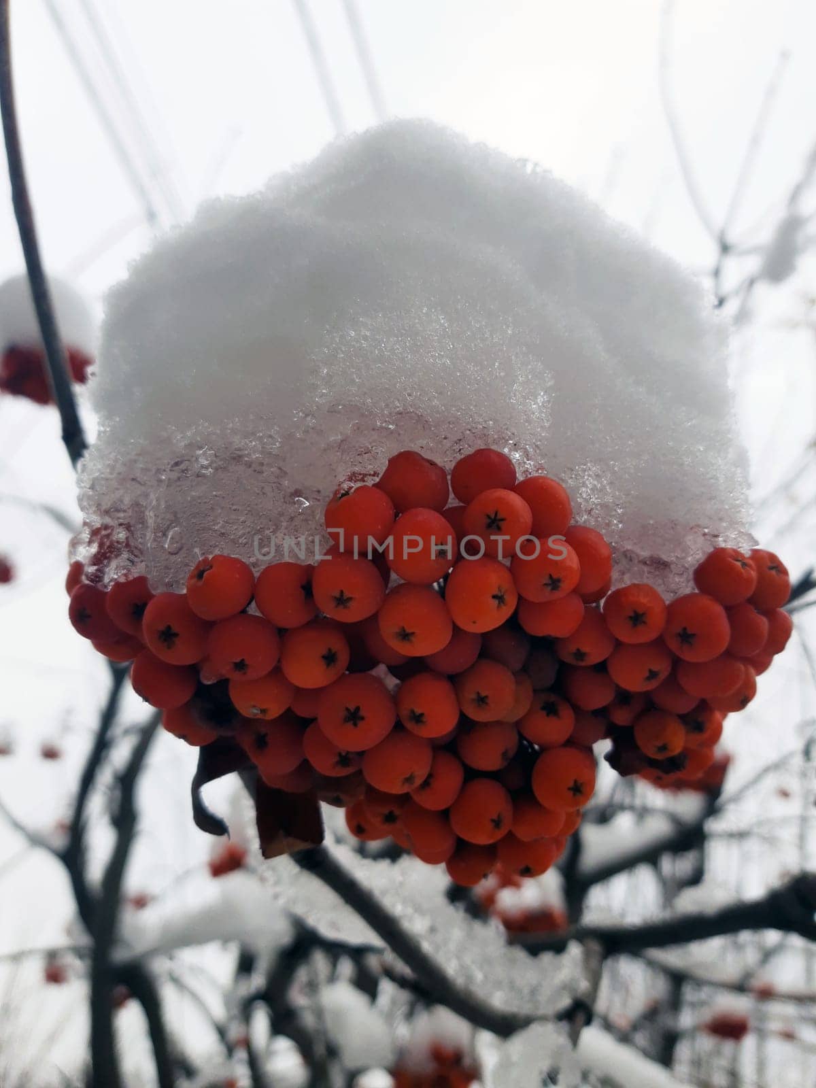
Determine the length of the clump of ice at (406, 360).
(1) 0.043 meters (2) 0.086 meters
(2) 0.086 meters
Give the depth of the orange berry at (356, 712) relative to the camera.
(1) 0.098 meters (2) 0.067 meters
(1) 0.098 meters
